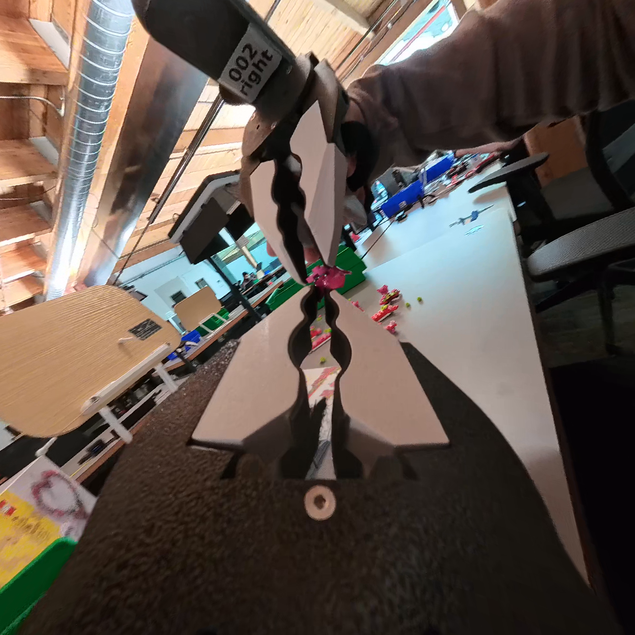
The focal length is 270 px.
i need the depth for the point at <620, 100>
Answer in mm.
216 mm
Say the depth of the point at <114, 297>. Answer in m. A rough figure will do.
0.65 m
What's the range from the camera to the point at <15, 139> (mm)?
2751 mm
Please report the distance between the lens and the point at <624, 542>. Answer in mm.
129 mm
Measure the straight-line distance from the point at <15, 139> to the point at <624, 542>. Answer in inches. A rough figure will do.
182 in
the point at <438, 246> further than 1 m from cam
no
